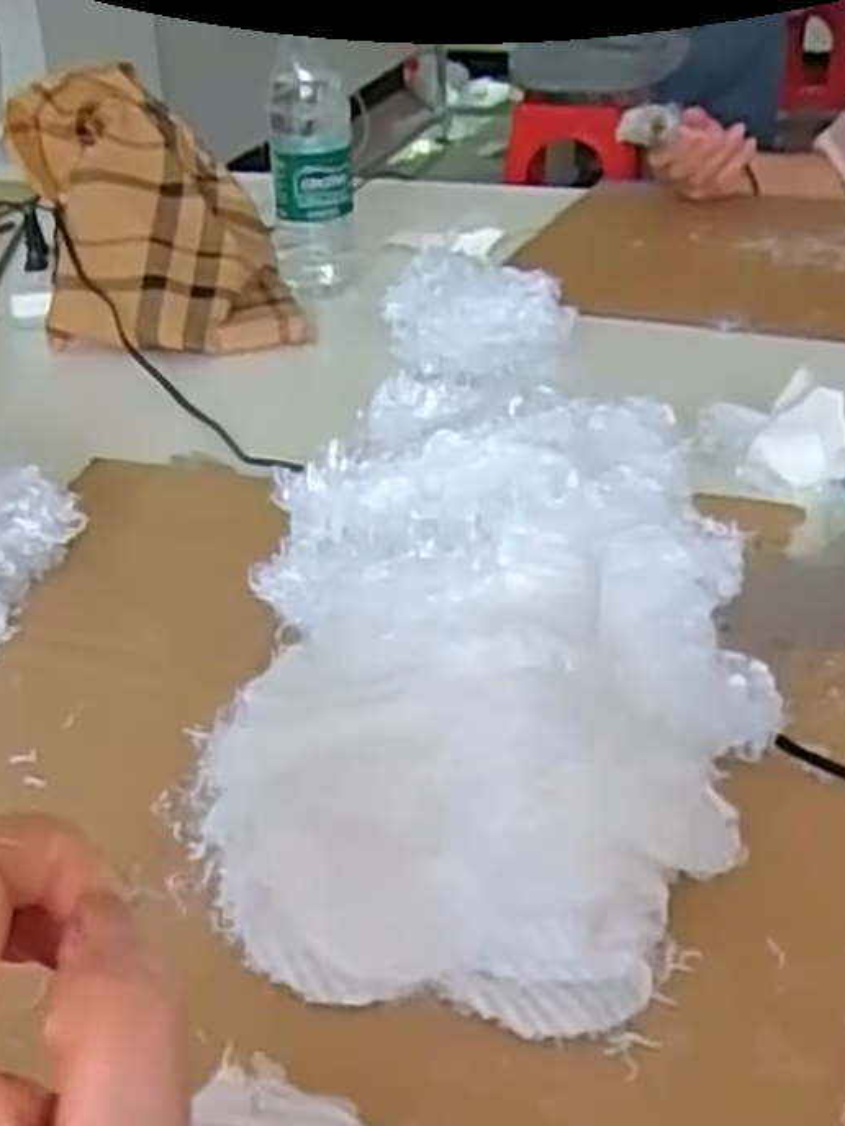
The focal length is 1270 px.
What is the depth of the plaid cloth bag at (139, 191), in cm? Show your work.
Endpoints: (46, 323), (309, 325)
True size ~ 22.0 cm
Apparent size = sqrt((309 - 46)**2 + (325 - 323)**2) = 263 px
Distance from the camera = focal length * true size / apparent size = 1270 * 22.0 / 263 = 106.2 cm
